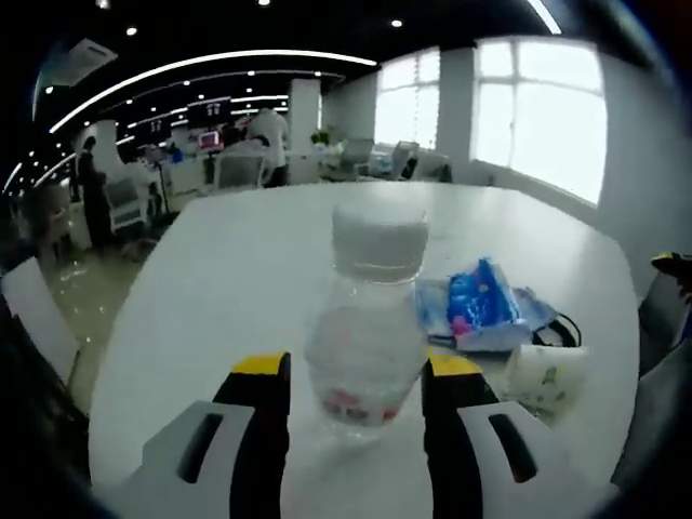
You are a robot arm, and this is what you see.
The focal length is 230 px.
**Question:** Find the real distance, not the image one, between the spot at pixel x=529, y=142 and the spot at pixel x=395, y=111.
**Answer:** approx. 256.3 centimetres

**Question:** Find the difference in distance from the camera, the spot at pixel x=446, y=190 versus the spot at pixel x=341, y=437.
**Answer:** approx. 91.7 centimetres

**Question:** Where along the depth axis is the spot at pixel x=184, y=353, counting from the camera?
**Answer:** approx. 18.8 centimetres

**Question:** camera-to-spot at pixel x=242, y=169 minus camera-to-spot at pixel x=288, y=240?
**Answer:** approx. 115.4 centimetres

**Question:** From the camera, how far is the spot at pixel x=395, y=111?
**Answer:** approx. 347.4 centimetres

